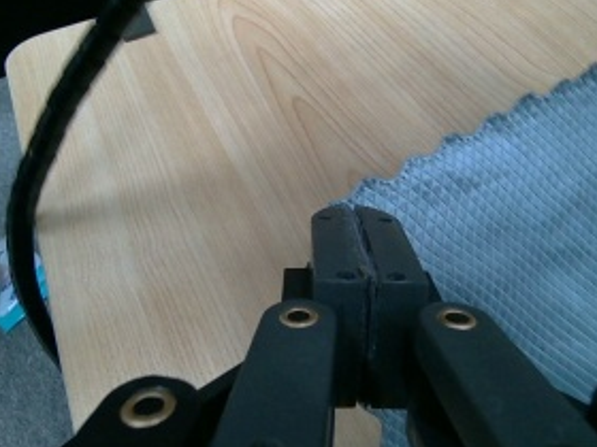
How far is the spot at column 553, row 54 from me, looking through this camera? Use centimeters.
25.8
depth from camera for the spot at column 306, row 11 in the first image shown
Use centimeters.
29.4
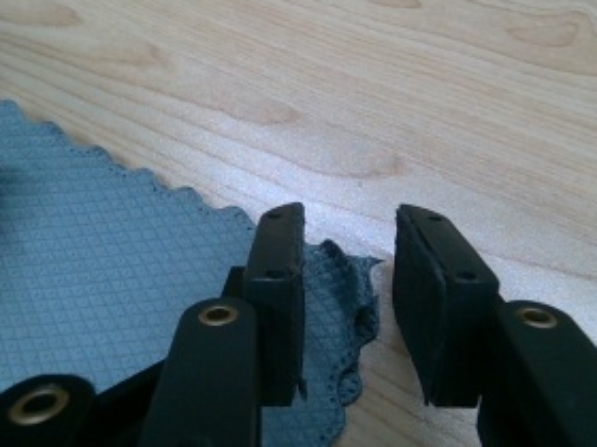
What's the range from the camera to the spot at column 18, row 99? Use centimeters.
14.3
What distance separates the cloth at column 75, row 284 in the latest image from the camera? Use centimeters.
11.6
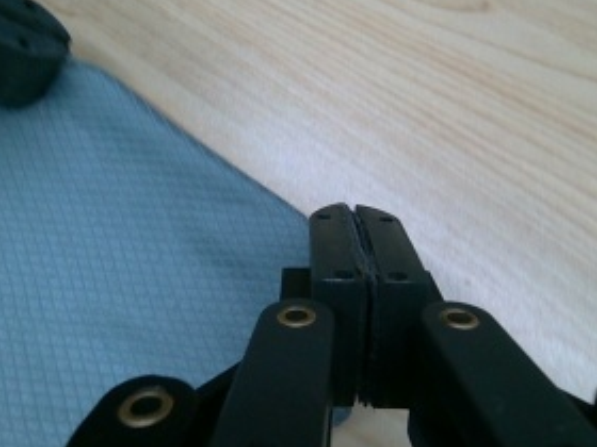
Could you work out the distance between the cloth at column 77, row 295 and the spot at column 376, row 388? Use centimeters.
7.4
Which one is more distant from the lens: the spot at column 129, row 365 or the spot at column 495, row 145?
spot at column 495, row 145
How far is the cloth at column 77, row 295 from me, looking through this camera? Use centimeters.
11.1
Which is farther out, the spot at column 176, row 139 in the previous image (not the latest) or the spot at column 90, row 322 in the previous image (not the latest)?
spot at column 176, row 139 in the previous image (not the latest)
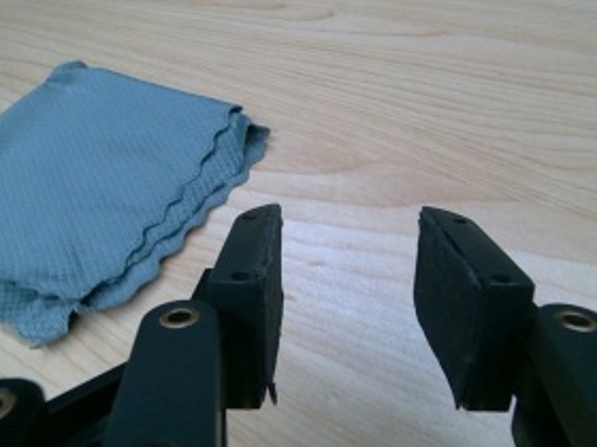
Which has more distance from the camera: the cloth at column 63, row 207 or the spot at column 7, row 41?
spot at column 7, row 41
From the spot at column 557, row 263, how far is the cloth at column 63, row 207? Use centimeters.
19.5
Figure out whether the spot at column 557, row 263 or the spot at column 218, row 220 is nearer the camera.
spot at column 557, row 263
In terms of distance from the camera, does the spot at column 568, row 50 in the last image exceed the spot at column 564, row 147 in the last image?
yes
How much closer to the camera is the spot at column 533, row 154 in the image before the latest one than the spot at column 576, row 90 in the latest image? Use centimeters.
5.8
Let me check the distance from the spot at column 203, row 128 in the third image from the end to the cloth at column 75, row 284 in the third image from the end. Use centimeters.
5.4
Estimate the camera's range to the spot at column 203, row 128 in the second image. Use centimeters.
13.4
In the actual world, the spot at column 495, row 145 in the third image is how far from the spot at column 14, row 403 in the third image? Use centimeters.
14.5
